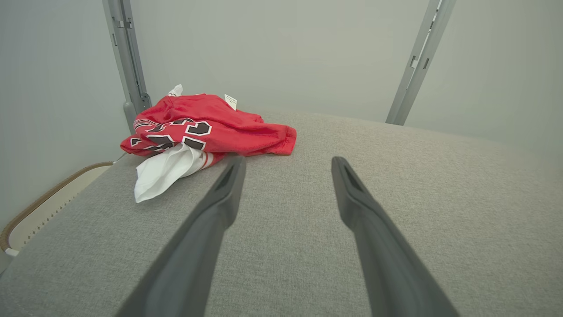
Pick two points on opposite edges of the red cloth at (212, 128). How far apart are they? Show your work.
Physical span ≈ 24.7 cm
Opposite edges: (135, 120), (295, 138)
Span in pixels = √((295 - 135)² + (138 - 120)²) = 161 px
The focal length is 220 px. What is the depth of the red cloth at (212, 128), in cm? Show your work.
Depth = focal length · physical span / span in pixels = 220 · 24.7 / 161 = 33.8 cm
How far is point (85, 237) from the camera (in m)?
0.210
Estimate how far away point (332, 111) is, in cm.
83.2
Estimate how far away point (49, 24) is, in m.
0.448
